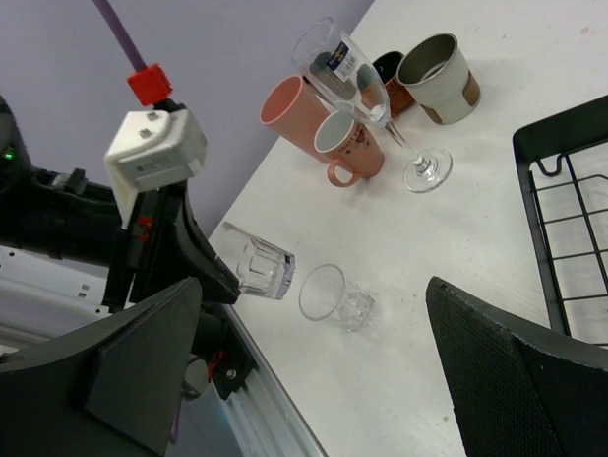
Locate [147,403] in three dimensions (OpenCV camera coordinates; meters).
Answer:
(-0.042, 0.046, 0.103)

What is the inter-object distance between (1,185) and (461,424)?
0.244 m

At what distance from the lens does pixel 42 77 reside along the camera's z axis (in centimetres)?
61.8

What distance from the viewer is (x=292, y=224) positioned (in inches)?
24.67

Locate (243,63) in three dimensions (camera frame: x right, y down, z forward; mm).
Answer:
(-117, -320, 755)

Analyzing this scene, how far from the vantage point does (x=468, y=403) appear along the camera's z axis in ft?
0.345

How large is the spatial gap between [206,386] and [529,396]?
0.571 m

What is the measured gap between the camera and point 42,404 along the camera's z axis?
6.4 centimetres

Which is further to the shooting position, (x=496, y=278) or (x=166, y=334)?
(x=496, y=278)

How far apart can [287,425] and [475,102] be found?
44.8 cm

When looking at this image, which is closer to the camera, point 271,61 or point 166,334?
point 166,334

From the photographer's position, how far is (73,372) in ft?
0.238

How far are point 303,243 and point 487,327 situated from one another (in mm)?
492

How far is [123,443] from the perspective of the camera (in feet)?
0.296

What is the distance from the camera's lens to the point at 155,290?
285 mm

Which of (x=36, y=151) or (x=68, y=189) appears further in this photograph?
(x=36, y=151)

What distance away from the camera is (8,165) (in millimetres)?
204
